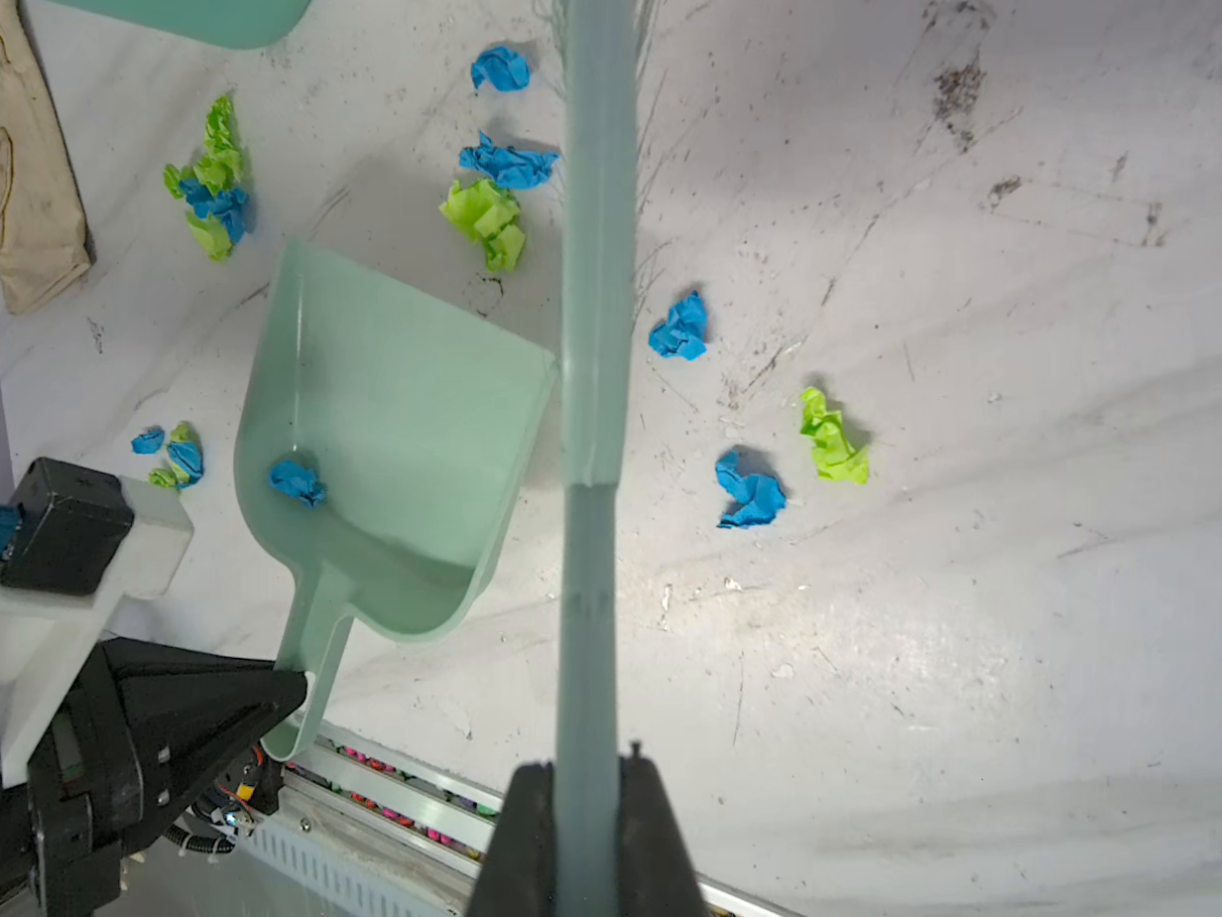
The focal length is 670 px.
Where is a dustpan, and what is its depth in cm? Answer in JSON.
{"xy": [395, 393], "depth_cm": 29.8}
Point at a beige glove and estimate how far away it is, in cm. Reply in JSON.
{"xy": [18, 170], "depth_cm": 53.5}
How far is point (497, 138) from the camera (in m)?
0.326
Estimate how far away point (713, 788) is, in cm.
31.7
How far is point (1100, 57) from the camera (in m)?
0.216
